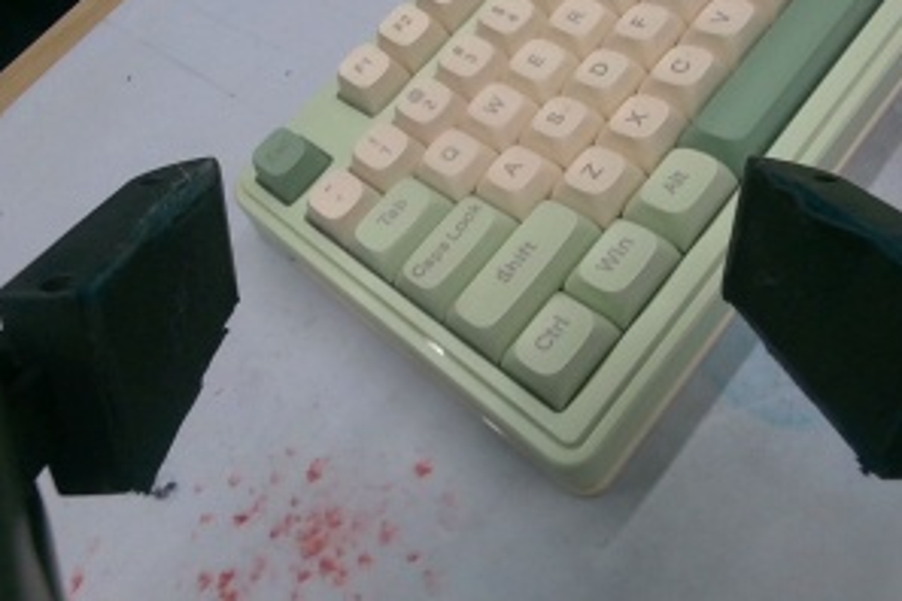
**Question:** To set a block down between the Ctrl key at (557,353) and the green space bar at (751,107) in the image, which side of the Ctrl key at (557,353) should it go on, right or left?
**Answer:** right

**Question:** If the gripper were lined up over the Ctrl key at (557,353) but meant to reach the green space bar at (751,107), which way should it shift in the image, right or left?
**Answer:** right

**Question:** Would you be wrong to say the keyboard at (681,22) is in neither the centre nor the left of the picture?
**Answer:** no

